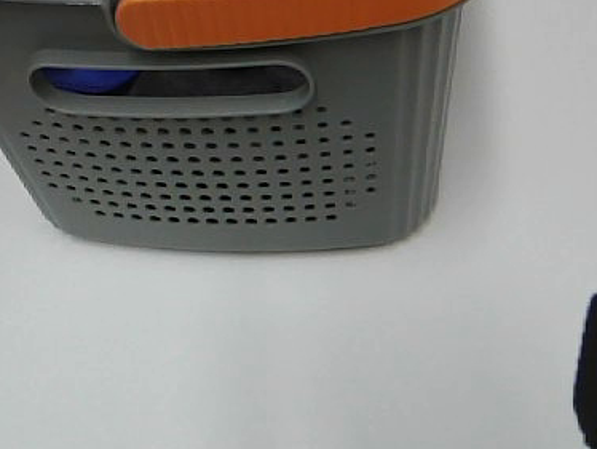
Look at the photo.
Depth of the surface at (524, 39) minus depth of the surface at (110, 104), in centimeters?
18.9
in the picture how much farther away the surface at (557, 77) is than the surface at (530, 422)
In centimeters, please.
12.7
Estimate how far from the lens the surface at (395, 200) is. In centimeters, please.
39.7
